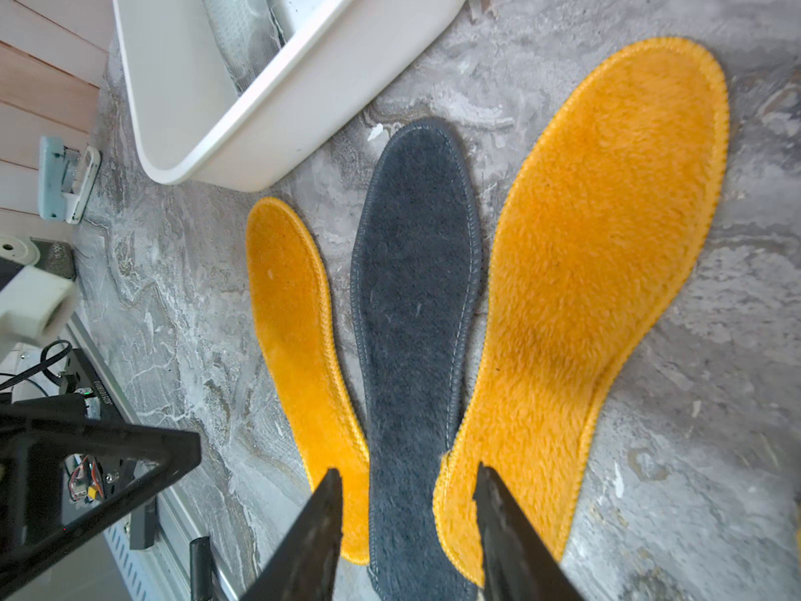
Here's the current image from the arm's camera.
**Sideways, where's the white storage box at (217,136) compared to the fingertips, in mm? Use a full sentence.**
Lining my fingers up with the white storage box at (217,136) takes a sideways move of 107 millimeters to the left.

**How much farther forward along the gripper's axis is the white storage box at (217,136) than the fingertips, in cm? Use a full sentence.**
The along-axis distance from the fingertips to the white storage box at (217,136) works out to 13.3 centimeters.

